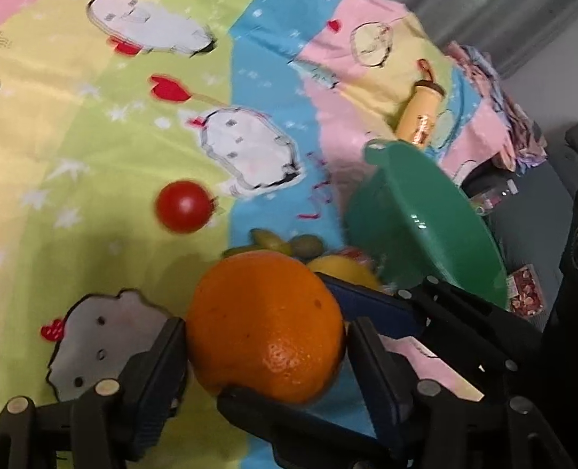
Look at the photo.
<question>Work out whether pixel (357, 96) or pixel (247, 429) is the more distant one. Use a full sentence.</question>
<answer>Between pixel (357, 96) and pixel (247, 429), the one lying at greater depth is pixel (357, 96).</answer>
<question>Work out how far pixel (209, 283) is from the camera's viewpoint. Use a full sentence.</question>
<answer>The camera is separated from pixel (209, 283) by 11.5 cm.</answer>
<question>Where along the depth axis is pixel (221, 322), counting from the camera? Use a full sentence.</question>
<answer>Pixel (221, 322) has a depth from the camera of 10.3 cm.</answer>
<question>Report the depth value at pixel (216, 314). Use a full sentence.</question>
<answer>From where the picture was taken, pixel (216, 314) is about 10.5 cm away.</answer>
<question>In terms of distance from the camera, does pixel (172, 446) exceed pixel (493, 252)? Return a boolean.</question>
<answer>False</answer>
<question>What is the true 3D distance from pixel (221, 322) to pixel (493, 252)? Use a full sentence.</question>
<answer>The distance separating pixel (221, 322) and pixel (493, 252) is roughly 35.8 cm.</answer>
